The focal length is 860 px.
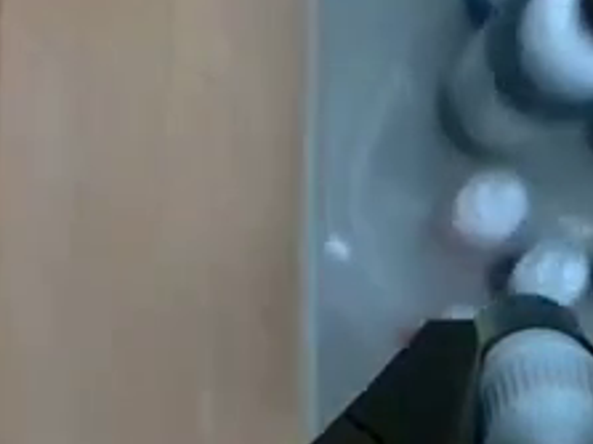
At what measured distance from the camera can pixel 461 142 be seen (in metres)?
0.25

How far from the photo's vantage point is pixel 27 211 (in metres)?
0.25

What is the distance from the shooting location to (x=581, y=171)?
0.26m

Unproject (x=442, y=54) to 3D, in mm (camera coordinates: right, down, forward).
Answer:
(45, -51, 257)

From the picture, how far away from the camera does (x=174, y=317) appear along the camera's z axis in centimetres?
25.0

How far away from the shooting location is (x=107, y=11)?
257mm

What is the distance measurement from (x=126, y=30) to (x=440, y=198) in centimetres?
10.3

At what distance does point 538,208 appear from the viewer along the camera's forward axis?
9.98 inches

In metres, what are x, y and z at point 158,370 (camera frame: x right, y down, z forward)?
(-0.036, 0.041, 0.249)

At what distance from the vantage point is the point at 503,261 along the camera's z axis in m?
0.25

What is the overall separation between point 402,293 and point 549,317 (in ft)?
0.49

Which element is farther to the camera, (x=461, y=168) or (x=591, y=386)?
(x=461, y=168)

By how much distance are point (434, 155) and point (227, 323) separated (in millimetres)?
77

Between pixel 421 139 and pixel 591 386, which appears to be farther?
pixel 421 139

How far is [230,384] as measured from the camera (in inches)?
9.82

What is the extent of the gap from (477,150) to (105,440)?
0.430 ft

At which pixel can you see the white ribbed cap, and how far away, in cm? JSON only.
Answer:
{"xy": [538, 378], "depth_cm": 8.8}
